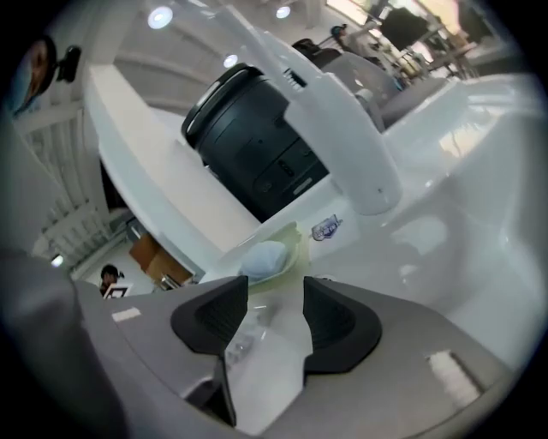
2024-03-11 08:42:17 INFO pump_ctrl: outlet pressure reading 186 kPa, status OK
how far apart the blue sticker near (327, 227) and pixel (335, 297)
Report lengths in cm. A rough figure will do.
As the crow flies, the blue sticker near (327, 227) to pixel (335, 297) is 9 cm.
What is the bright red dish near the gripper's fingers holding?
The dish is pale green rather than red, and it holds a light blue object.
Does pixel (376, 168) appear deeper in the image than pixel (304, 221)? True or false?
False
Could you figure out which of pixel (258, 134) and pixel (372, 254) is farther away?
Between pixel (258, 134) and pixel (372, 254), the one lying at greater depth is pixel (258, 134).
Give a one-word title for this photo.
Washbasin
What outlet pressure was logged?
186 kPa
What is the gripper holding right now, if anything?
Nothing, its jaws are open
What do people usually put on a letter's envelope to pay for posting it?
A postage stamp
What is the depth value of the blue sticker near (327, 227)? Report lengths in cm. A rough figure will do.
Measured from the camera, the blue sticker near (327, 227) is 14 cm away.
